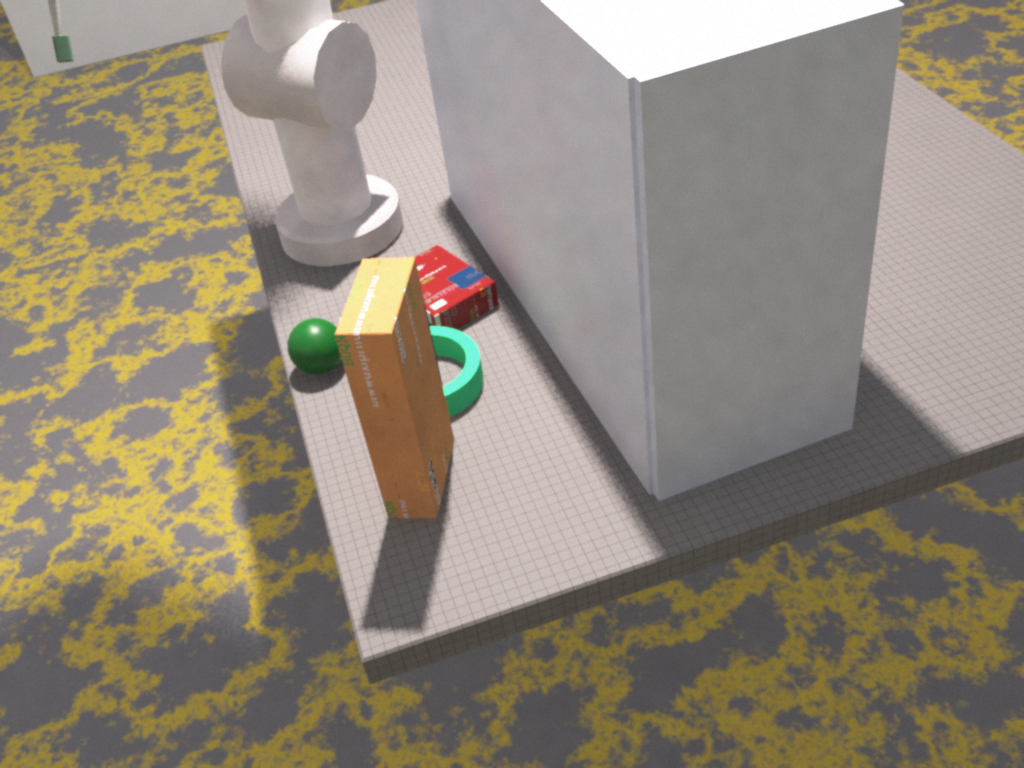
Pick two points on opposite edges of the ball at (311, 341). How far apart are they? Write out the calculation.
Real size ≈ 4.7 cm
Edge pixels: (309, 319), (316, 373)
Size in pixels = √((316 - 309)² + (373 - 319)²) = 54 px
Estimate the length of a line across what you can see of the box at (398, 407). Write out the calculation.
Real size ≈ 19.8 cm
Edge pixels: (367, 259), (422, 517)
Size in pixels = √((422 - 367)² + (517 - 259)²) = 264 px
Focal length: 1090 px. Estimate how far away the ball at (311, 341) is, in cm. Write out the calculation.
Distance from the camera = focal length × real size / size in pixels = 1090 × 4.7 / 54 = 94.9 cm
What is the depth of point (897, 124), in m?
1.164
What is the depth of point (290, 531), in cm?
177.1
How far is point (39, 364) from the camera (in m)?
2.193
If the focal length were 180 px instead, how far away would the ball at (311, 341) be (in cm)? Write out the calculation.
Distance from the camera = focal length × real size / size in pixels = 180 × 4.7 / 54 = 15.7 cm
